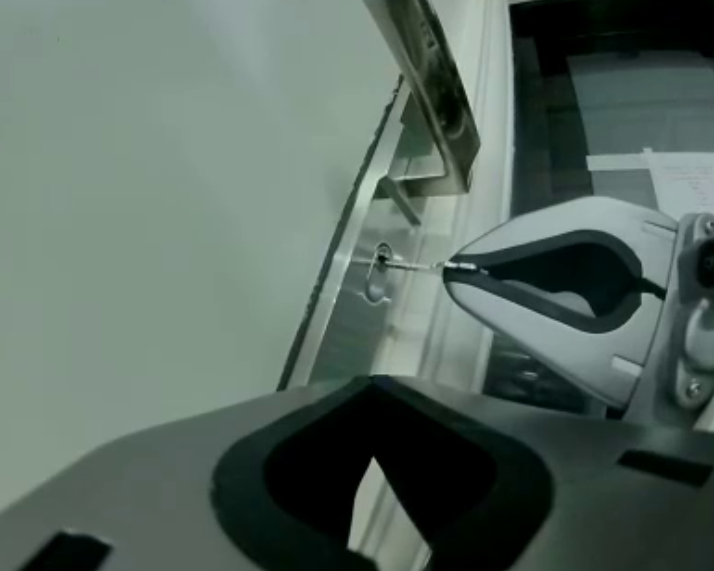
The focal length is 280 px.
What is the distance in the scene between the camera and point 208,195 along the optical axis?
0.097 metres

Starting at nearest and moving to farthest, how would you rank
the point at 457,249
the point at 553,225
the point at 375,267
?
1. the point at 553,225
2. the point at 375,267
3. the point at 457,249

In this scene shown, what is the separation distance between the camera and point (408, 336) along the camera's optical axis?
0.200 meters

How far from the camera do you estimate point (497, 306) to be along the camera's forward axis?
4.77 inches

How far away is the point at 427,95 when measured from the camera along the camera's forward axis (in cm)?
11.0

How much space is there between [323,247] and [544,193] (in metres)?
0.546

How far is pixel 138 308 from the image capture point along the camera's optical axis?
0.276 ft

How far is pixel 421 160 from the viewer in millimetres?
172

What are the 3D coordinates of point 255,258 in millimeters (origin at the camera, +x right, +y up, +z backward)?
(-45, 11, -119)

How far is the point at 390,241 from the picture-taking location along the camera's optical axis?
0.180 meters

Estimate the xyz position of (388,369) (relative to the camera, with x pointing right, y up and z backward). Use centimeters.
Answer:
(2.1, -5.9, -19.3)

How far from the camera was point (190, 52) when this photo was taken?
7.5cm

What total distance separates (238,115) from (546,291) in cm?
17.1

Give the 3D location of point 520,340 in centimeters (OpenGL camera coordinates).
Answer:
(7.2, -2.6, -11.5)

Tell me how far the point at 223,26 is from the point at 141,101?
0.166 feet

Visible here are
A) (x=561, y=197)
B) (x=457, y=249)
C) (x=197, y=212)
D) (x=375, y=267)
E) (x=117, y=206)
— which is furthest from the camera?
(x=561, y=197)

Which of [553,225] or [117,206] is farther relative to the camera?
[553,225]

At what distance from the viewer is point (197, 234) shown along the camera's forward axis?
97 millimetres

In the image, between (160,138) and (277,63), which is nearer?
(160,138)

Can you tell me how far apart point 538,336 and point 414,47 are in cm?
13.6

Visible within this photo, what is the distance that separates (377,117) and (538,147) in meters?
0.571

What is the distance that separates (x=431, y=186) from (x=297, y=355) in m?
0.132

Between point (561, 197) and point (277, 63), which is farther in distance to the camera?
point (561, 197)
